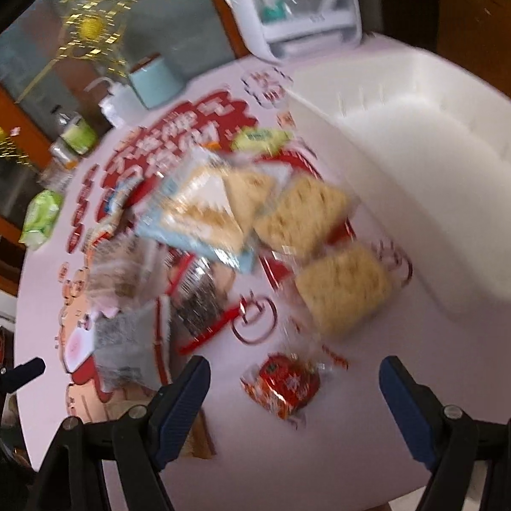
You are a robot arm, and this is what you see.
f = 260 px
How wide does the hand have to open to take the small red packet at (285,385)? Use cm.
5

How distant is the small red packet at (285,385) from the large blue-and-white packet at (205,217)? Use cm.
17

What's the z-distance of the small red packet at (285,385) from the camera? Use cm.
18

What's the camera depth reading for the large blue-and-white packet at (205,217)? Use cm.
23

